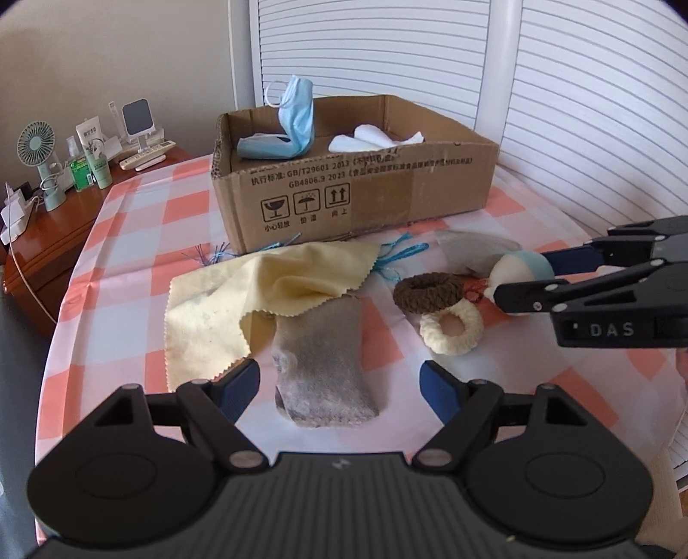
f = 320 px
Imagine walking toward the camera from a point far beyond both objects along its line of sight. Which would you reach second, the blue face mask or the blue-and-white plush toy?
Answer: the blue-and-white plush toy
If you scanned the image starting at its right edge, which would you reach last, the blue-and-white plush toy or the grey sock at x=323, y=361?
Answer: the grey sock
Sweeping a sheet leftward across the whole view, which ends up covered first: the blue face mask or the blue-and-white plush toy?
Answer: the blue-and-white plush toy
